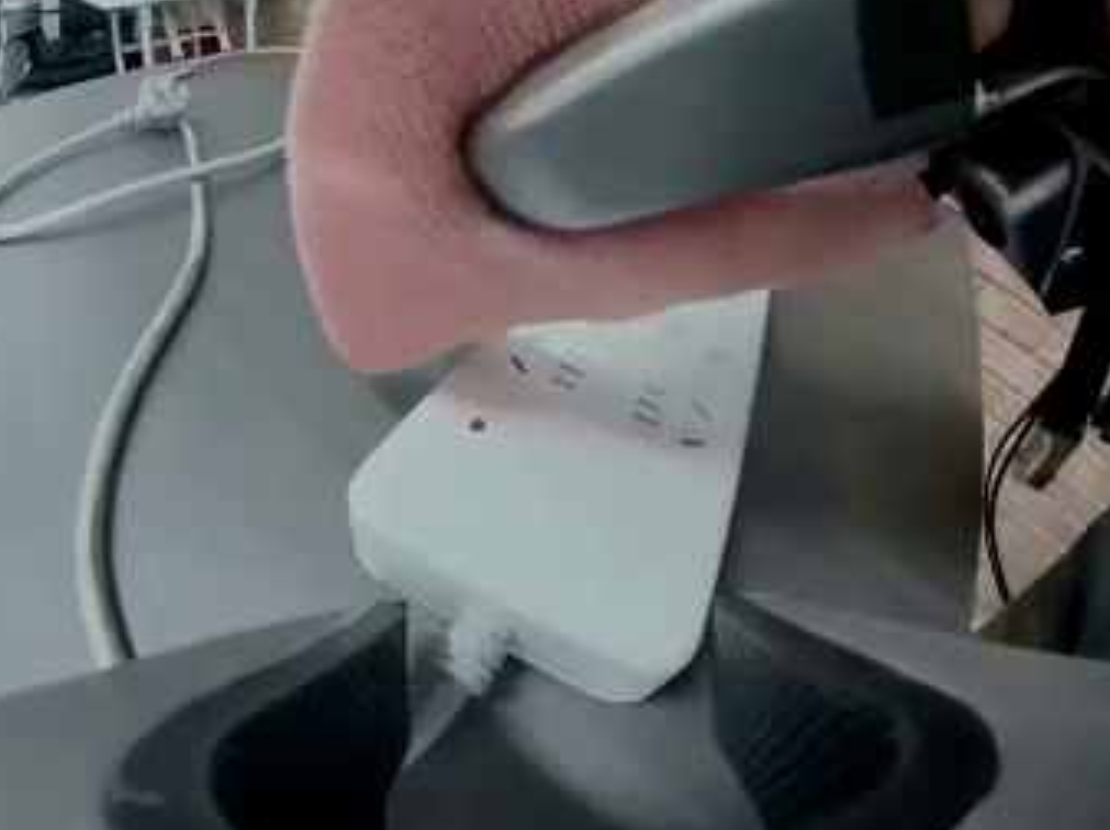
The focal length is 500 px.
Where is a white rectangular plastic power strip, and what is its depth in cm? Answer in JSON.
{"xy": [548, 502], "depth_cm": 11.2}
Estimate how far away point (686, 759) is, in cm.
9.7
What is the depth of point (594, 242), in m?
0.109
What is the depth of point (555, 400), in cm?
13.6
